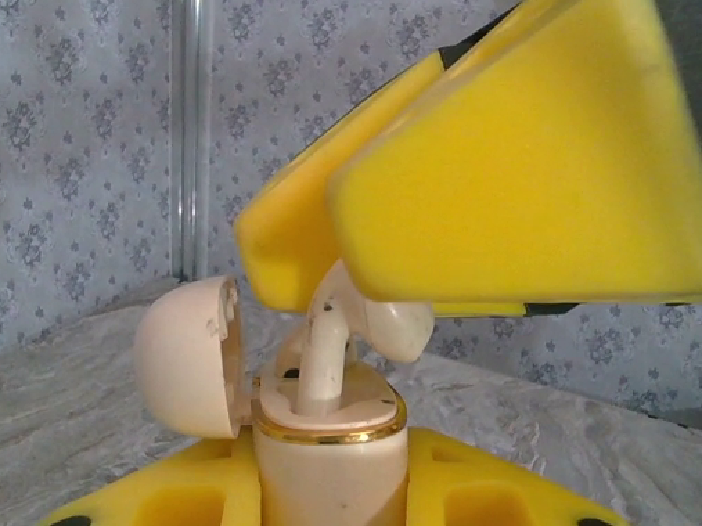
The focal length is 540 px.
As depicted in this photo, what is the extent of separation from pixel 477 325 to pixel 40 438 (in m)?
0.506

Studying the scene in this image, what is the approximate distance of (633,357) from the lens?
65.6cm

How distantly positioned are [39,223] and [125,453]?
291mm

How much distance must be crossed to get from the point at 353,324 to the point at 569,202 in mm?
31

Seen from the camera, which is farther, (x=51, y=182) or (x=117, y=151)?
(x=117, y=151)

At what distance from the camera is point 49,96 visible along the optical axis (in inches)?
21.74

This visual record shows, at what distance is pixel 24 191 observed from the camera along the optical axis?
54.9 cm

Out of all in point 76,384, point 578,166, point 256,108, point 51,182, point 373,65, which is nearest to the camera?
point 578,166

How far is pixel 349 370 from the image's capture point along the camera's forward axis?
0.271 ft

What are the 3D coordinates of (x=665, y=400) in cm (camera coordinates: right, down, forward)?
(36.7, 16.1, 65.9)

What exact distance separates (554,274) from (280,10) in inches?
28.05

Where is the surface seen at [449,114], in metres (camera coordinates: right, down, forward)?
(0.009, -0.014, 0.053)

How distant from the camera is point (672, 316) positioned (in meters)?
0.629

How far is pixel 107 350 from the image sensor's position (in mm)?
570

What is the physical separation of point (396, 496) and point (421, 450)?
1.1 centimetres

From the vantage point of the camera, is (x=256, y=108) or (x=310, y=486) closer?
(x=310, y=486)

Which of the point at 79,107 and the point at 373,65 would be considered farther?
the point at 373,65

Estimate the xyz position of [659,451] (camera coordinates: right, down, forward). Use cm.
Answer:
(29.7, 18.2, 54.2)

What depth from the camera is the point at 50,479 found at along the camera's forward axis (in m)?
0.396

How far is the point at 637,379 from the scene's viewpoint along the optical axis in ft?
2.172

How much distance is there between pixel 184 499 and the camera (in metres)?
0.069

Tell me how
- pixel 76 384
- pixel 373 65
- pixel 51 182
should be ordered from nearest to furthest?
pixel 76 384, pixel 51 182, pixel 373 65
